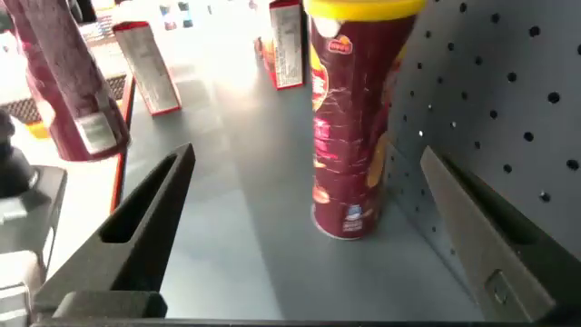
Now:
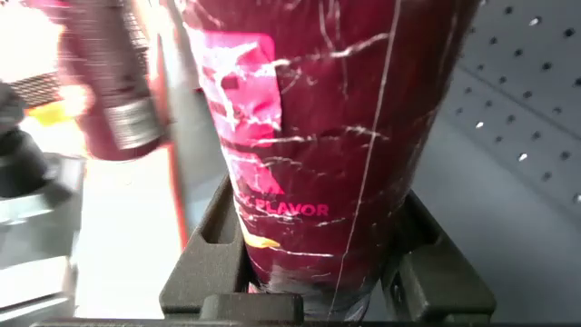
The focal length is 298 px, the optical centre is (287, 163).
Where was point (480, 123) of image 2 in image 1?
hidden
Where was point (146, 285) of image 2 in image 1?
hidden
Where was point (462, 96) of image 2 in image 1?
hidden
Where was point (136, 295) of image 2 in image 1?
hidden
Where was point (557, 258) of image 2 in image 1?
[403, 255]
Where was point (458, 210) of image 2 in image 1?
hidden
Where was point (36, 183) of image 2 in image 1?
[21, 187]
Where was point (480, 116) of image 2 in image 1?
hidden
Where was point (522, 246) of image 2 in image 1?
[380, 246]
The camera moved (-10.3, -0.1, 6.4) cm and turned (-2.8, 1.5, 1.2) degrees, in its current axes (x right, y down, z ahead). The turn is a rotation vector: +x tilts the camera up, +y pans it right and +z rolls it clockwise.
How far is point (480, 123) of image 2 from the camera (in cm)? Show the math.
Match in image 1: hidden, so can't triangulate
Estimated depth ≈ 29.8 cm
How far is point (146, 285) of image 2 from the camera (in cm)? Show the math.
Match in image 1: hidden, so can't triangulate
Estimated depth ≈ 23.6 cm
